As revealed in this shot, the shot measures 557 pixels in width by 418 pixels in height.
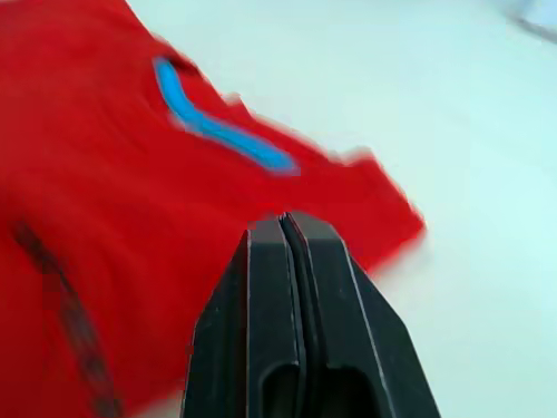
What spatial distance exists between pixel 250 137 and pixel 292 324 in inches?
5.43

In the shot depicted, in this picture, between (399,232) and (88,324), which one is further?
(399,232)

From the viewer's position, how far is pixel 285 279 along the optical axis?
0.067 metres

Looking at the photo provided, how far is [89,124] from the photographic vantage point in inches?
6.33

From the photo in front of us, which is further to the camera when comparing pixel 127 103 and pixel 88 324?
pixel 127 103

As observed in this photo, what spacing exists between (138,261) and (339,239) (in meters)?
0.065

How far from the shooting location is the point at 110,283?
4.43 inches

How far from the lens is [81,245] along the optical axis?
0.384 ft

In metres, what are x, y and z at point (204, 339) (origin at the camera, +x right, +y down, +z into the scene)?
(-0.011, 0.019, 0.061)

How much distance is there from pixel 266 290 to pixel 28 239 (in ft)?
0.288

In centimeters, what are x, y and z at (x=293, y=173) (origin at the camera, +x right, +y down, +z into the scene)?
(0.6, -1.5, 18.1)

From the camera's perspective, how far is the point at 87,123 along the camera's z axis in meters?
0.161

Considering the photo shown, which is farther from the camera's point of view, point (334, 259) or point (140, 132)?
point (140, 132)

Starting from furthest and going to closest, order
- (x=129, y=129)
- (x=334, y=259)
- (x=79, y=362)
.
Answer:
(x=129, y=129) → (x=79, y=362) → (x=334, y=259)

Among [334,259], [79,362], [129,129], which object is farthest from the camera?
[129,129]

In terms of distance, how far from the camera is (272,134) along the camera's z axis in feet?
0.648

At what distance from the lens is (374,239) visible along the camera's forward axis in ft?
0.545

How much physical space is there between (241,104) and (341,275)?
0.156 metres

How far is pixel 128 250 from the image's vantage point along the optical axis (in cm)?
11.9

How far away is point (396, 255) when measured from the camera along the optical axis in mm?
176

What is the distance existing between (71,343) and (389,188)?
136 mm

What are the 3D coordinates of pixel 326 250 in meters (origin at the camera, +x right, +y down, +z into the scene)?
(0.008, 0.007, 0.073)
